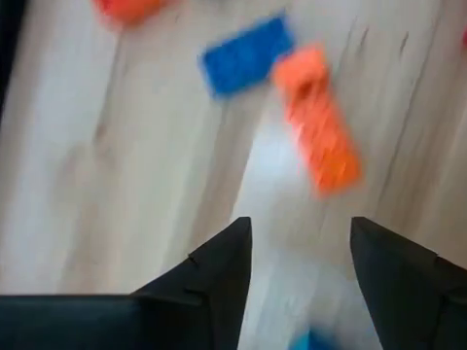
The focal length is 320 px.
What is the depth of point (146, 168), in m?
0.245
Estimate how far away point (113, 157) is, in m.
0.250
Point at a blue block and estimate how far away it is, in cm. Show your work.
Position in the image: (247, 55)
Endpoints: (206, 78), (292, 37)
Span in the image = √((292 − 206)² + (78 − 37)²) = 95 px
Real span ≈ 6.3 cm
Depth = focal length × real span ÷ span in the image = 320 × 6.3 ÷ 95 = 21.2 cm
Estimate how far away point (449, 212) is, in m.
0.207
